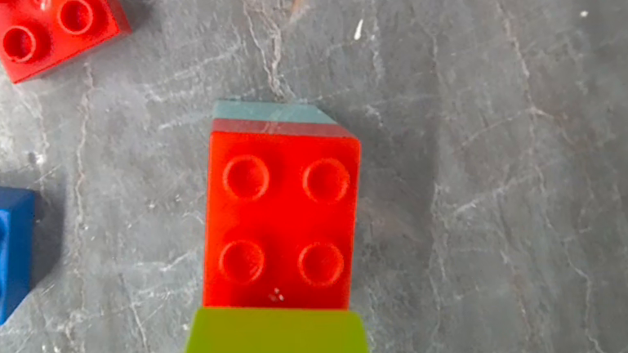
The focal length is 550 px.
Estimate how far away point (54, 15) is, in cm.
14.5
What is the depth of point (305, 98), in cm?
17.0
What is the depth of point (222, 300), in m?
0.114
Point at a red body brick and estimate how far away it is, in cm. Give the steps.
Pixel: (281, 219)
Opposite edges: (206, 212), (355, 220)
Apparent size = sqrt((355 - 206)^2 + (220 - 212)^2) = 149 px
Physical size: about 3.1 cm
Depth = focal length * physical size / apparent size = 550 * 3.1 / 149 = 11.4 cm
